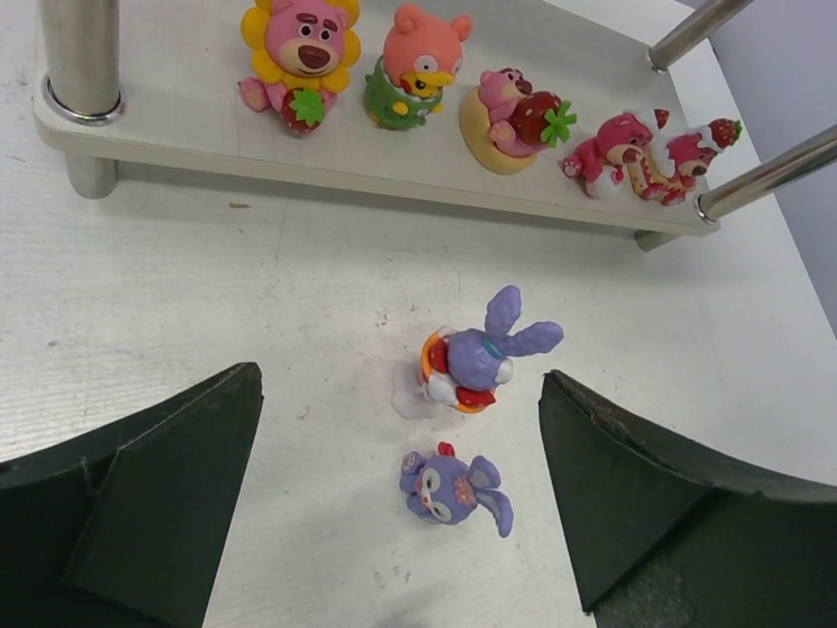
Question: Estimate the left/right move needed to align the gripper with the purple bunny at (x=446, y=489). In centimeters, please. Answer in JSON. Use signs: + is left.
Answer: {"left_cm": -2.1}

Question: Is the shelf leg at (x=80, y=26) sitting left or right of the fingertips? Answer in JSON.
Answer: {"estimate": "left"}

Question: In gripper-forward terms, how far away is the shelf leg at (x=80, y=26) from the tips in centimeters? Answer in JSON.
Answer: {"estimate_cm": 10.8}

